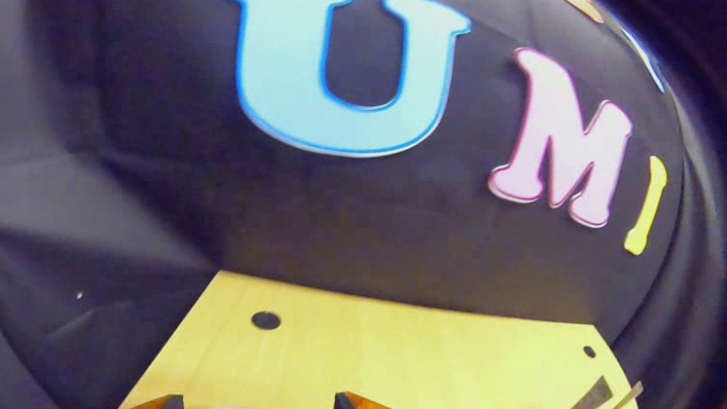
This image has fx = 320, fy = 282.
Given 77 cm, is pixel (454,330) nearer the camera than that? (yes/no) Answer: yes
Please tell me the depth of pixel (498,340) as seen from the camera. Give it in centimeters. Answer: 59.5 cm
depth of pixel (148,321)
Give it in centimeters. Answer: 47.5 cm
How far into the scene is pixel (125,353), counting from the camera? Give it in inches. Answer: 16.0 in
